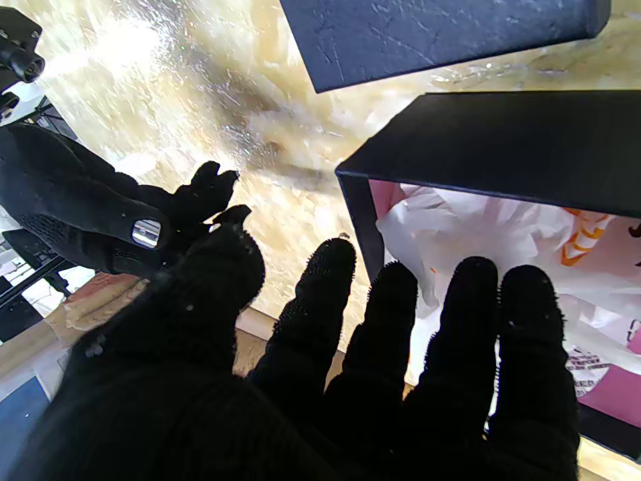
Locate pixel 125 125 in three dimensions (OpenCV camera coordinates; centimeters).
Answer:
(-25.9, -15.2, 49.3)

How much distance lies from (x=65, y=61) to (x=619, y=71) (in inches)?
23.35

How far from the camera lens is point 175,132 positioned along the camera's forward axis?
1.350 ft

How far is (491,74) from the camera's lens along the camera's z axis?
162 millimetres

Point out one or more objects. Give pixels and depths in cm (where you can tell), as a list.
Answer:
- white plastic bag [509, 246]
- open gift box [549, 144]: 12.2 cm

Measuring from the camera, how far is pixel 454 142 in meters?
0.140

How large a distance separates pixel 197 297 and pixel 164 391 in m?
0.021

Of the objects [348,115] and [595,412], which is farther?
[348,115]

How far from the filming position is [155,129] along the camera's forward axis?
44.1cm

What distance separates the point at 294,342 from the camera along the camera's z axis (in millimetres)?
118

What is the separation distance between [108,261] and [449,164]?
22.8 centimetres

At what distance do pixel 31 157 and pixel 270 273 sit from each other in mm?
312

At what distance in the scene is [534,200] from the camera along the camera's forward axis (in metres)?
0.105

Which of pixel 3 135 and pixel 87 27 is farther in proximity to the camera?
pixel 87 27

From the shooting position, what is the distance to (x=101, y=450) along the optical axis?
0.051m

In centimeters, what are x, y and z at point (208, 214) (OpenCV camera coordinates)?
(-8.4, -1.9, 27.8)

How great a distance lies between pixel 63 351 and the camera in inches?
28.42

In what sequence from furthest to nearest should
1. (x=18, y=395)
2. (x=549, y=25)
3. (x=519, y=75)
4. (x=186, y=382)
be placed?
(x=18, y=395) → (x=519, y=75) → (x=549, y=25) → (x=186, y=382)
